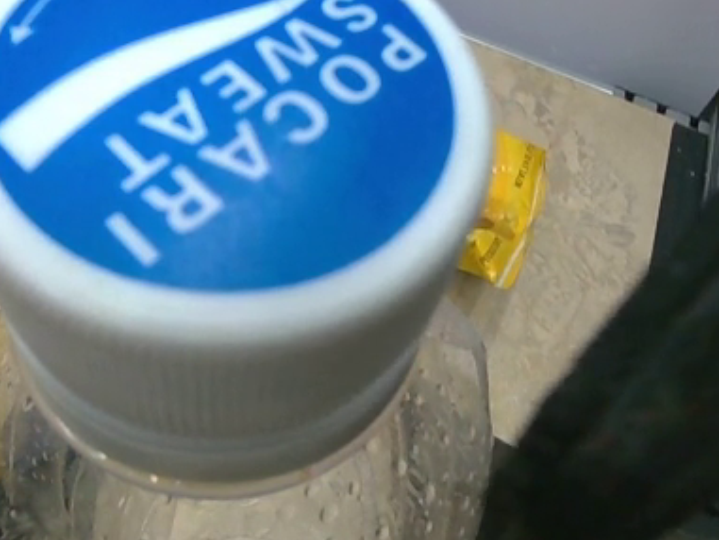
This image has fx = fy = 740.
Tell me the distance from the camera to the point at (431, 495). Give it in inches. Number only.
3.0
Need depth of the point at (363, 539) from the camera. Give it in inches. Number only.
2.8
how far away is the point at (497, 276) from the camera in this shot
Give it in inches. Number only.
17.6
